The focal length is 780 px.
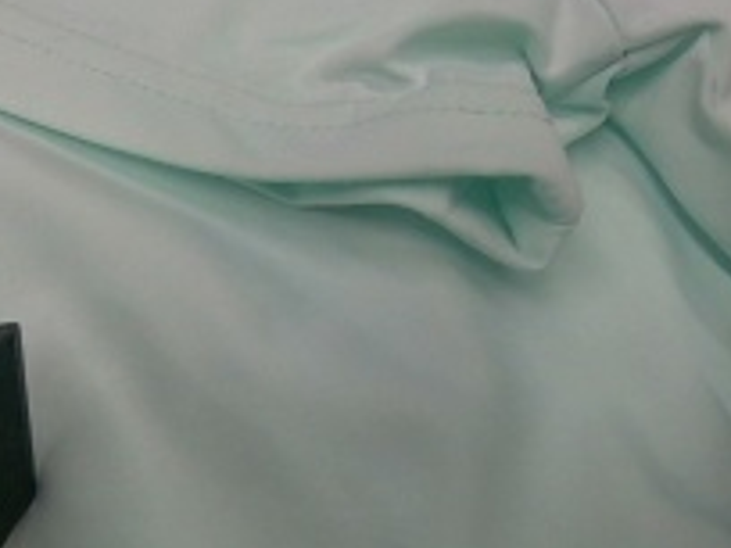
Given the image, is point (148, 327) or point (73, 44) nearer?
point (148, 327)

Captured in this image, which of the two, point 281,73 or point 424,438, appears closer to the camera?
point 424,438

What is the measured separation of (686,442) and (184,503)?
0.176 ft

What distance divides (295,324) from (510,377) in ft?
0.082

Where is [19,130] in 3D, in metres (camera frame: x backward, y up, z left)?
(-0.102, 0.019, 0.046)

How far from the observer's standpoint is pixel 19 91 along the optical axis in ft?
0.343

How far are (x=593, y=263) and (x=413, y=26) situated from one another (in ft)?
0.130

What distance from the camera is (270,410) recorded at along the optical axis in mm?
85

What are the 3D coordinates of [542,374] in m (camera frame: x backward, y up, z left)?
(-0.088, -0.011, -0.020)

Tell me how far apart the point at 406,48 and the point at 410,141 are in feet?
0.058

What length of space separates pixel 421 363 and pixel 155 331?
0.030 meters

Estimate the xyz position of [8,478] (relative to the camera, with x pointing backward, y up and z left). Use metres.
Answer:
(-0.075, -0.020, 0.035)

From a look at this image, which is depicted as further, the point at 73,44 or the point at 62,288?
the point at 73,44

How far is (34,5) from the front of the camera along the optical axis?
0.388ft

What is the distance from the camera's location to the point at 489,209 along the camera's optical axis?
94 mm

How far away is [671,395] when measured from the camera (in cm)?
8.7

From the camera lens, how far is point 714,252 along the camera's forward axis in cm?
9.5

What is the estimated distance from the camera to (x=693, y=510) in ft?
0.266

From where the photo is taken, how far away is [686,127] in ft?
0.323

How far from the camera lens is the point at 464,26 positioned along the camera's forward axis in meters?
0.105
